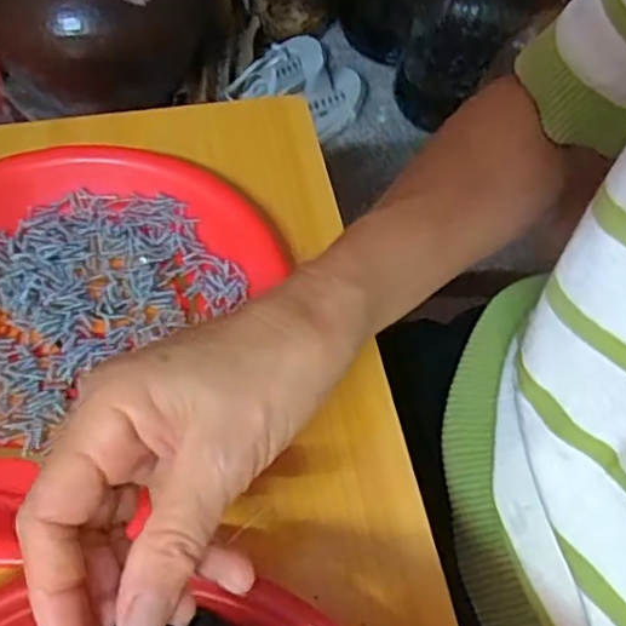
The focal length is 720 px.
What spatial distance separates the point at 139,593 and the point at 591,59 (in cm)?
28.5

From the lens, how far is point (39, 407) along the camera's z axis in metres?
0.352

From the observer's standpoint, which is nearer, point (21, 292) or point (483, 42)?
point (21, 292)

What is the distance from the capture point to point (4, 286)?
1.252 ft

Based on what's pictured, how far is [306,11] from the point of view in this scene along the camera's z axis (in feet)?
3.561

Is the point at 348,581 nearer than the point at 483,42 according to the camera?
Yes

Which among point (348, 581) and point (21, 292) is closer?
point (348, 581)

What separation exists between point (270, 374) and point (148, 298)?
17.4 cm

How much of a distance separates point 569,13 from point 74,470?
11.28 inches

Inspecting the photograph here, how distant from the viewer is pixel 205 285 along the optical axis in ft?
1.301

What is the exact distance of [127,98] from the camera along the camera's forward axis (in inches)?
41.94

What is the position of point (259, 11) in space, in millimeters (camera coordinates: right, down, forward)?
(-84, -461, 1059)

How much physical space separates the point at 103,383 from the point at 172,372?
0.022 m

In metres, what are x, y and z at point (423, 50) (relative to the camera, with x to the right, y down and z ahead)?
(0.146, -0.361, 0.965)

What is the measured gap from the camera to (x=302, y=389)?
0.782 ft

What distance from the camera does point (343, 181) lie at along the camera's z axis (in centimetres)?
101.5

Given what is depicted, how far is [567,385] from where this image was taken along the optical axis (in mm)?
309

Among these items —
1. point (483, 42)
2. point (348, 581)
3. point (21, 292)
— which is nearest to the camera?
point (348, 581)

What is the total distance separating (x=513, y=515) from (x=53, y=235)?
28.4 centimetres

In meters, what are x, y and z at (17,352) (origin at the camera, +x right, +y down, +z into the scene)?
(-0.153, 0.019, 0.366)

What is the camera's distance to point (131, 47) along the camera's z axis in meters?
0.973

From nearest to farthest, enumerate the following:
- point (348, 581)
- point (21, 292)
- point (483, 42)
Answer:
point (348, 581) < point (21, 292) < point (483, 42)
